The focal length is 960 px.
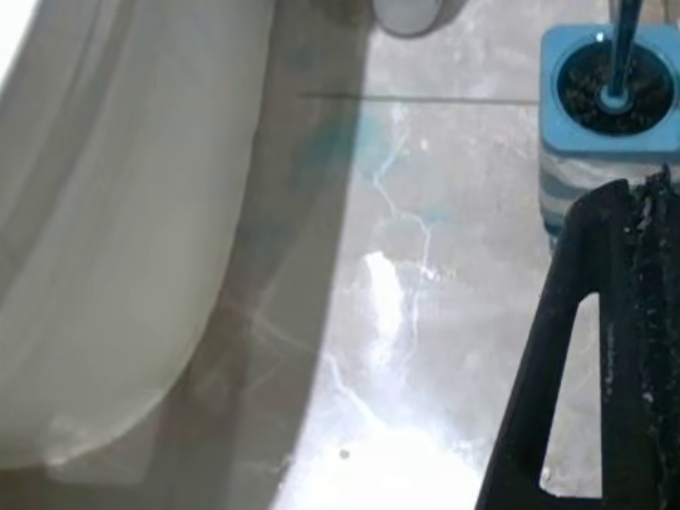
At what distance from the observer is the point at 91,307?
59.9 cm

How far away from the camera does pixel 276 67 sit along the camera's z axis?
2.733 feet

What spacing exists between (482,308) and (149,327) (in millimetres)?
237

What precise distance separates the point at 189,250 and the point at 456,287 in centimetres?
19.5

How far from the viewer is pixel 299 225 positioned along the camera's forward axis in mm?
777

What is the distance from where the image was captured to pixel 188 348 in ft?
2.421

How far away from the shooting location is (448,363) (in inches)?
28.10

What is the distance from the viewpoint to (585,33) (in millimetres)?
612

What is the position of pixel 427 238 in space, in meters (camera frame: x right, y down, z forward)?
(0.071, -0.014, 0.756)

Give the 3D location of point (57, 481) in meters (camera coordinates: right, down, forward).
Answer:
(-0.195, 0.161, 0.735)

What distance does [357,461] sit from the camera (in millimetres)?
698

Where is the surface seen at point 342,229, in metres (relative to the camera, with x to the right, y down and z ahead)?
(0.006, -0.021, 0.769)

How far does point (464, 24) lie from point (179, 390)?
0.383 meters

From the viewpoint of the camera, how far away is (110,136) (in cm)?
53.4

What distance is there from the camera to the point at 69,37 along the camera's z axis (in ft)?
1.407

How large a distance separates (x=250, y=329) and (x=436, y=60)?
0.900 feet

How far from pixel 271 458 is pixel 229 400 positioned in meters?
0.055
